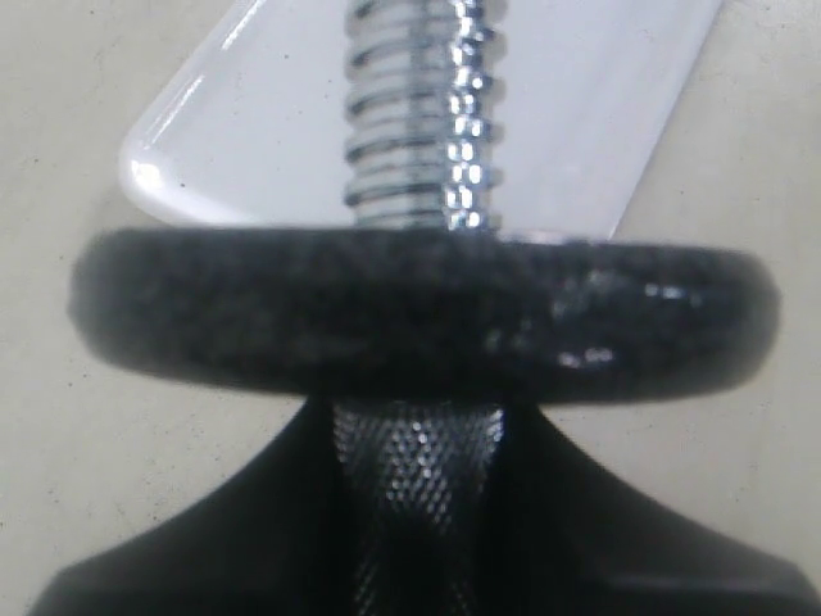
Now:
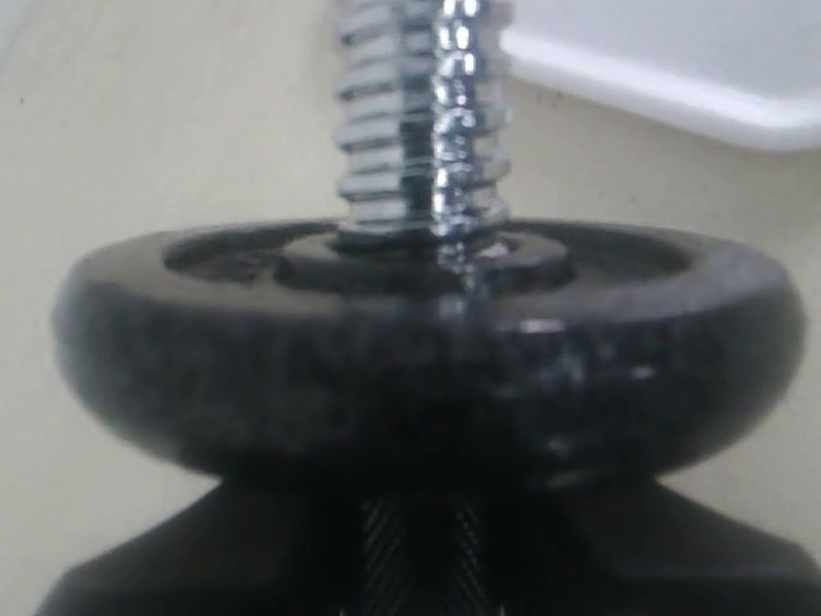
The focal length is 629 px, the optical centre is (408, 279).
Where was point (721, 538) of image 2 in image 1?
on the gripper
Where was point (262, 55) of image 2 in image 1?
[37, 214]
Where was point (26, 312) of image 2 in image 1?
out of view
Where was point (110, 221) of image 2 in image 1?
out of view
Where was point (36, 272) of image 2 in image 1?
out of view
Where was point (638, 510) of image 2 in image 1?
on the gripper
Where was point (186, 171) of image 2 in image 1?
out of view
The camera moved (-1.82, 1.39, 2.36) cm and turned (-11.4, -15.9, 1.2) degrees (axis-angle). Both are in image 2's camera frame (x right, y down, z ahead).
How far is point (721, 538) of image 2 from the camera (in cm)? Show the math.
Match in image 1: it moves with the camera, so can't triangulate
Depth by eye ≈ 6.3 cm
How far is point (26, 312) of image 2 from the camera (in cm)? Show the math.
Match in image 1: out of view, so can't triangulate
Depth by eye ≈ 30.8 cm
